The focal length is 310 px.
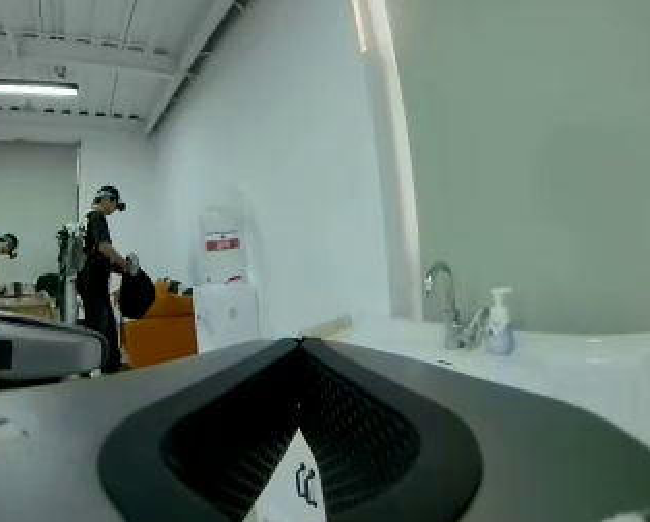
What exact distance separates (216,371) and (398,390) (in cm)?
4.8

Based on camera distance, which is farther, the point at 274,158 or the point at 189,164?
the point at 189,164

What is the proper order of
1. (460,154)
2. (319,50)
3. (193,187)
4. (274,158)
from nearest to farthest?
1. (460,154)
2. (319,50)
3. (274,158)
4. (193,187)

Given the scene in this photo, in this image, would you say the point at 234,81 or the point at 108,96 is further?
the point at 108,96

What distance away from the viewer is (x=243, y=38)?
170.7 cm

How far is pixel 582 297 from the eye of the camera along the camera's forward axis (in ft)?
2.502

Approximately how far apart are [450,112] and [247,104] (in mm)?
1285

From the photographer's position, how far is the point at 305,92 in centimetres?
129.1

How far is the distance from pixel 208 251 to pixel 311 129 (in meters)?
0.950

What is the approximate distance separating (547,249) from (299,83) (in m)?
1.230

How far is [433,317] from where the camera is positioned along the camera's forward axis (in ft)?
3.770

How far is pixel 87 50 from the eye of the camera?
1946 millimetres

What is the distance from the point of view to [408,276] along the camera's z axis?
3.796 ft

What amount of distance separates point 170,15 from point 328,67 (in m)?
1.823

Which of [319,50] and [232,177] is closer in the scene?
[319,50]

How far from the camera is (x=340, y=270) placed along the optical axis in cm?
126.0

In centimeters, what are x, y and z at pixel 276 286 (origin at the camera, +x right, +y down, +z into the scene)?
(-25.3, 14.0, 165.6)

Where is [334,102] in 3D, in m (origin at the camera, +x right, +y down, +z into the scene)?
(0.044, -0.638, 1.160)

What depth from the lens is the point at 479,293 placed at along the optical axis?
3.289 ft

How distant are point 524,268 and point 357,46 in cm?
98.2

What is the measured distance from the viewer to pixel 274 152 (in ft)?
5.051

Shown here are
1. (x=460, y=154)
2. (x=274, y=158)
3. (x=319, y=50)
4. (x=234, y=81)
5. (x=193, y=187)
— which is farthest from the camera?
(x=193, y=187)

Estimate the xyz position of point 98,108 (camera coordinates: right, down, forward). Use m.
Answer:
(-3.132, -1.953, 3.327)
